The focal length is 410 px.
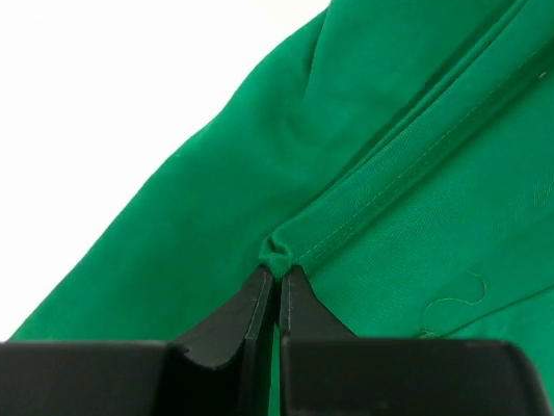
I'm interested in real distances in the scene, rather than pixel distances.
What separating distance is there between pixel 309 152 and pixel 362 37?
44 millimetres

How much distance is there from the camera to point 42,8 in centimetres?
15.8

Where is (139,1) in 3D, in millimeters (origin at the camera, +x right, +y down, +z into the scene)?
(-52, -78, 158)

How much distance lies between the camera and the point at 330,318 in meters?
0.092

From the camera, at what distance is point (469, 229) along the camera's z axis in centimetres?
15.2

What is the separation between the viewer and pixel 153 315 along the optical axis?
0.544 feet

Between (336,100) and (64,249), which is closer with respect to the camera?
(336,100)

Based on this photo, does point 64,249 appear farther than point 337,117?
Yes

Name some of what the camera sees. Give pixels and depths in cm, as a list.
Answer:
- green t-shirt (396, 130): 14.6 cm

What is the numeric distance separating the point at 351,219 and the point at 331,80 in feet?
0.166

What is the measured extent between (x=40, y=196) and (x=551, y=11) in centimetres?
20.1

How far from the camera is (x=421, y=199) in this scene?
15.0 centimetres

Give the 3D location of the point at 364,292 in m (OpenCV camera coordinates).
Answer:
(0.034, 0.033, 0.155)

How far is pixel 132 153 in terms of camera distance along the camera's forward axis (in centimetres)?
16.7

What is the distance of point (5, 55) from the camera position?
16.1 cm

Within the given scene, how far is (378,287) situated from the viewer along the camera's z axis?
0.155 metres

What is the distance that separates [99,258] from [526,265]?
175mm
